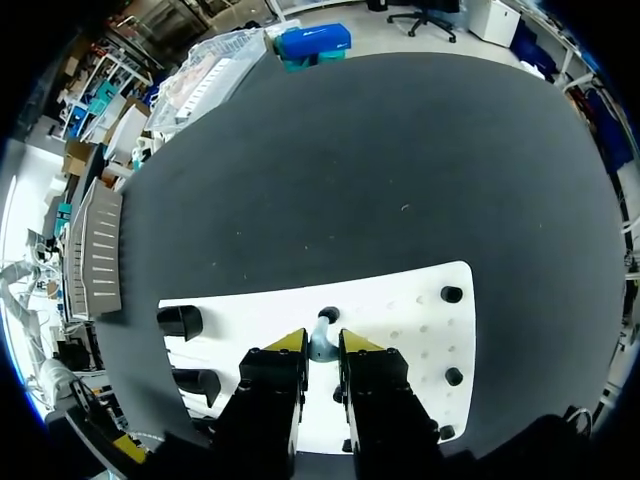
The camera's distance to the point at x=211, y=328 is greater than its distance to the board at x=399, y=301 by 3cm.
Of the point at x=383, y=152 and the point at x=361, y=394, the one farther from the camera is the point at x=383, y=152.
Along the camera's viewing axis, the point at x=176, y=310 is 14cm out.
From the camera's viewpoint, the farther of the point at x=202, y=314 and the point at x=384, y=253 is the point at x=202, y=314.
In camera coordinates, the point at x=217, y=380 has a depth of 15cm.
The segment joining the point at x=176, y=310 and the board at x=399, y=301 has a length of 17cm.
